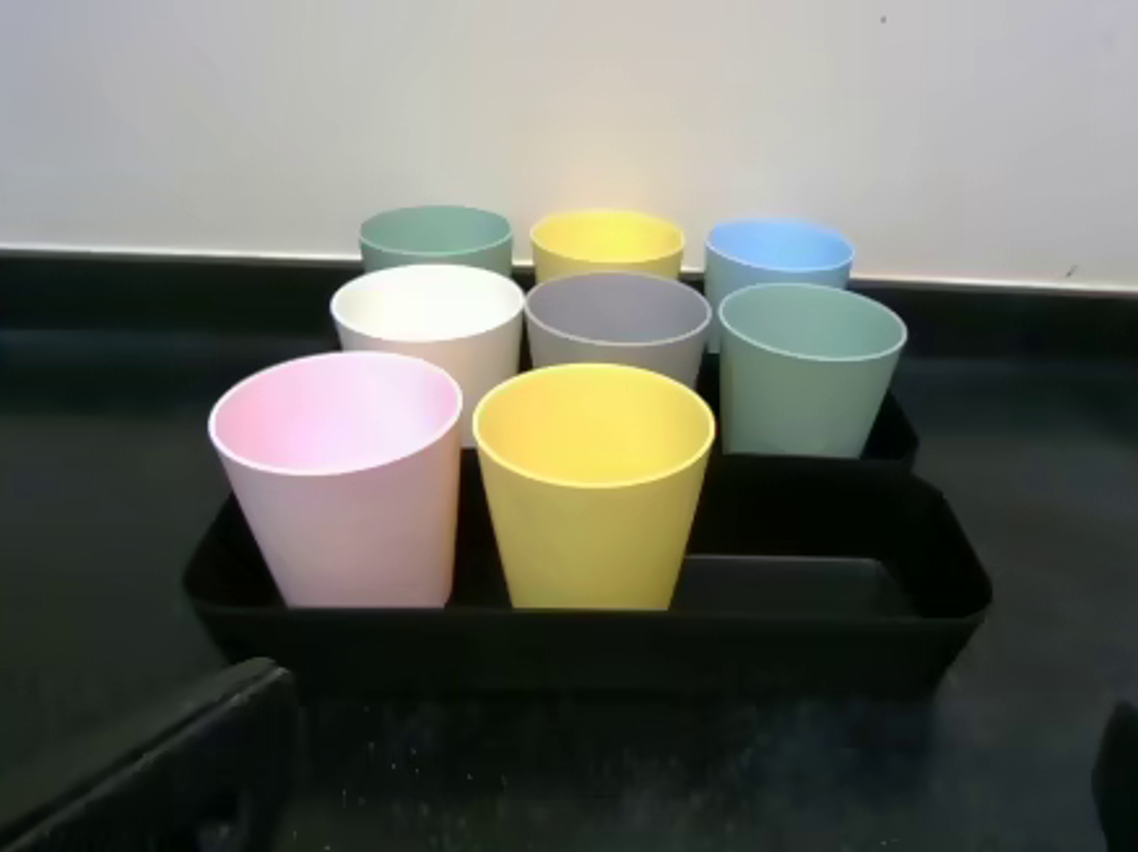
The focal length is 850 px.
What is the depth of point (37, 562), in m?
0.329
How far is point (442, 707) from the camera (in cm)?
28.0
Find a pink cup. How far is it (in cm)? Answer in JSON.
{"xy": [341, 479], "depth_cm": 23.9}
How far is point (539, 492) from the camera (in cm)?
24.1
